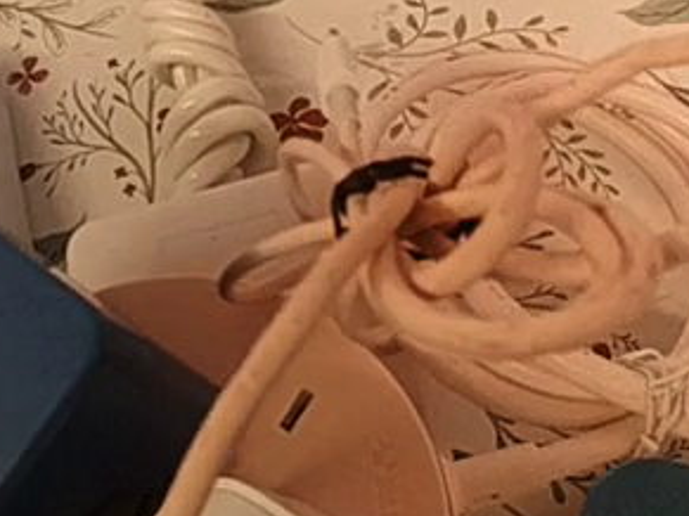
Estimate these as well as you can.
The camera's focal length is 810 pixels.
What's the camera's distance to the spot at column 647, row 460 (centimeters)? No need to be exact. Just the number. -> 17
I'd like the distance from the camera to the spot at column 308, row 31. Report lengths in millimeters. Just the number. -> 233
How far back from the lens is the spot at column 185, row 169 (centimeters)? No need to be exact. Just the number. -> 20
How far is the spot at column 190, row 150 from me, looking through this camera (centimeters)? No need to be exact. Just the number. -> 19
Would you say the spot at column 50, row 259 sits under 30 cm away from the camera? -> Yes
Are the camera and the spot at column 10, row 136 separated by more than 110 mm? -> Yes
